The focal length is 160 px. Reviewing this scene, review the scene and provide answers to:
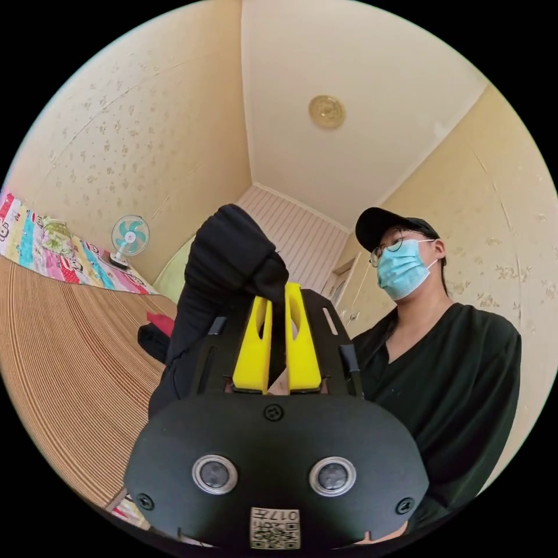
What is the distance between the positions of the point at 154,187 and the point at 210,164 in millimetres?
770

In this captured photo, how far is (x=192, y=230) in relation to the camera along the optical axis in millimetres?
2031

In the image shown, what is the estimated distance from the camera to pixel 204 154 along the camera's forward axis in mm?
1401

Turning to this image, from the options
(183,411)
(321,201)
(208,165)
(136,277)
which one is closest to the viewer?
(183,411)

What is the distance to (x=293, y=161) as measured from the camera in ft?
6.09

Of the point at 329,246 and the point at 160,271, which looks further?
the point at 329,246

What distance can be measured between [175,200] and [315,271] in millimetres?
2136

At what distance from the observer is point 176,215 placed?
5.357 feet

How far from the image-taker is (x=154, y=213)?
1.34m

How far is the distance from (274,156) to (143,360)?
261.3cm

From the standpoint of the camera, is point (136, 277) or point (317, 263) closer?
point (136, 277)

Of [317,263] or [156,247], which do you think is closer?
[156,247]

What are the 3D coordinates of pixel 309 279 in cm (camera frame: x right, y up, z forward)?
(43.3, 7.0, 245.2)

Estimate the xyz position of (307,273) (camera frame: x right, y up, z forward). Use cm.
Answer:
(40.9, 16.8, 246.7)

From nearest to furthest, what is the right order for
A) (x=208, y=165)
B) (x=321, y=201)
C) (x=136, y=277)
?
(x=136, y=277) < (x=208, y=165) < (x=321, y=201)

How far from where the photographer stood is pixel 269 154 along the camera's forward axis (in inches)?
74.40

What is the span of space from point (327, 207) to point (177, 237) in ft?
7.40

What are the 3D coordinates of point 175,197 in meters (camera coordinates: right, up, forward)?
(-1.195, 0.982, 1.475)

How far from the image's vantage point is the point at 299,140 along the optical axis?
1497 millimetres

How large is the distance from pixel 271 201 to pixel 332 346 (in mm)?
2943

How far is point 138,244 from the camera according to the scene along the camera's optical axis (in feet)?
3.60

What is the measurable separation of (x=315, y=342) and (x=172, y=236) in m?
2.28

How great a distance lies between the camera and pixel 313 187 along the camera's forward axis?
2.15m
